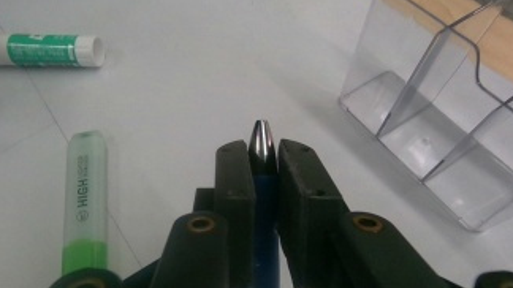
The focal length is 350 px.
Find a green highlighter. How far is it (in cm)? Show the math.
Location: (84, 249)
Endpoints: (65, 203), (105, 203)
Apparent size = 105 - 65 = 40 px
True size ≈ 2.4 cm
Depth = focal length × true size / apparent size = 350 × 2.4 / 40 = 21.0 cm
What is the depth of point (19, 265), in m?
0.21
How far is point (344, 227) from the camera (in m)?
0.07
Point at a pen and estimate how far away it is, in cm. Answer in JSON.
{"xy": [262, 168], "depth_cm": 9.8}
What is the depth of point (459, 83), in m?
0.16
